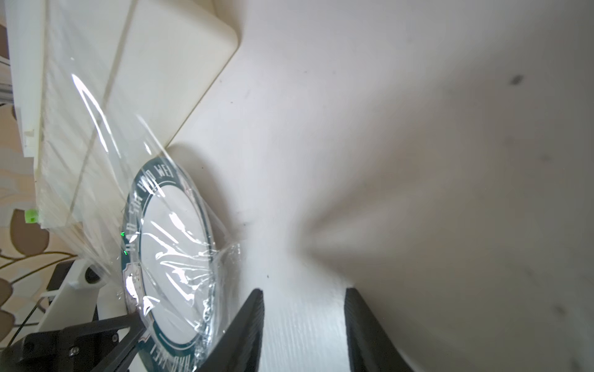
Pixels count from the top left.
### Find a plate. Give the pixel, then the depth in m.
x=170, y=232, 0.184 m

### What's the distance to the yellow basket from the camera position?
yellow basket not visible

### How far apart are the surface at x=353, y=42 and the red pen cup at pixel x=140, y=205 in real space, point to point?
not in the image

